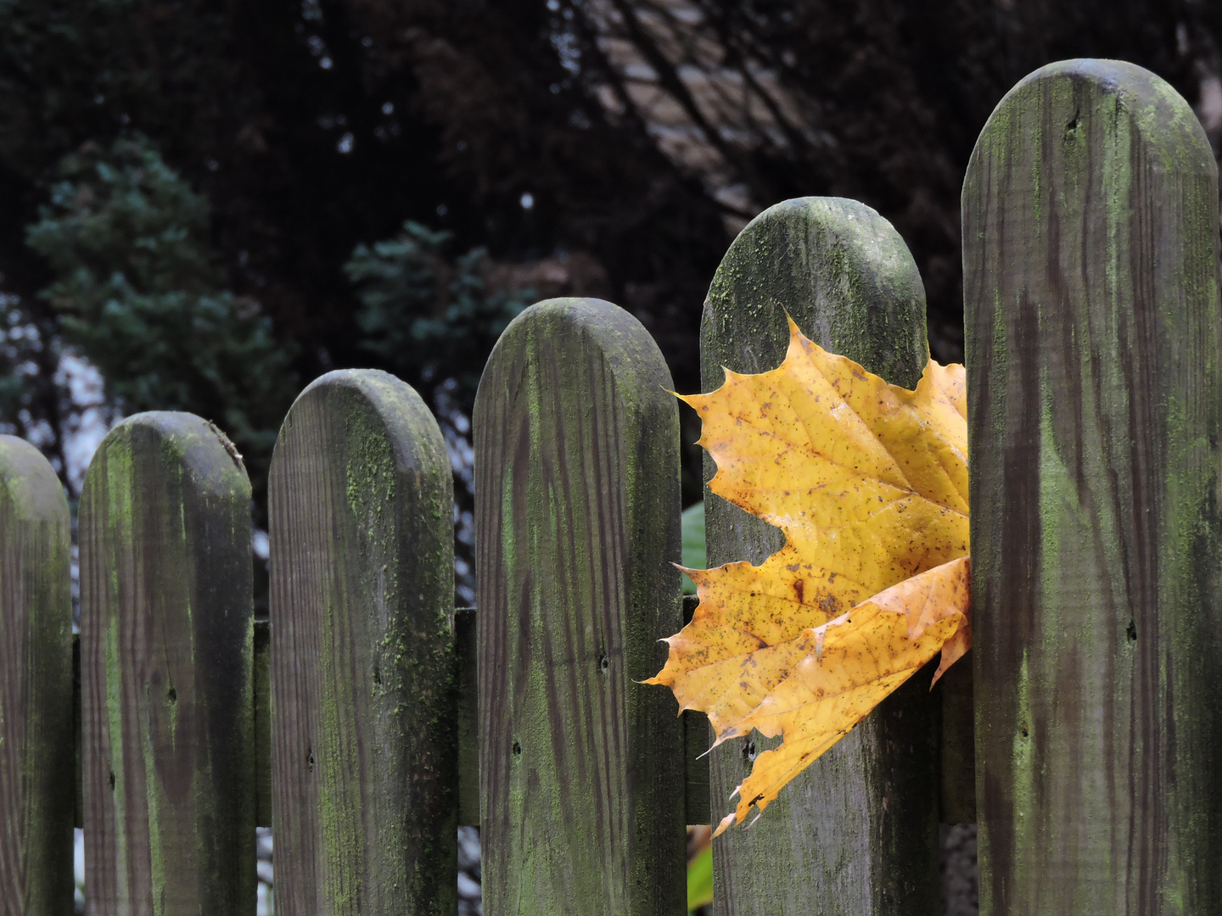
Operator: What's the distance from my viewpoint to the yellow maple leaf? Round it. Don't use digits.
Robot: Sixty-seven centimetres
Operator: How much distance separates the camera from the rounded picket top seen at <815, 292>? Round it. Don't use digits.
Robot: Seventy-four centimetres
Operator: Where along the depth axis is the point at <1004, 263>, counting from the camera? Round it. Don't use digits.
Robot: Seventy centimetres
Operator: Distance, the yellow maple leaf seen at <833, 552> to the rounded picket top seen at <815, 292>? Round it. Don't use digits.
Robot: Thirteen centimetres
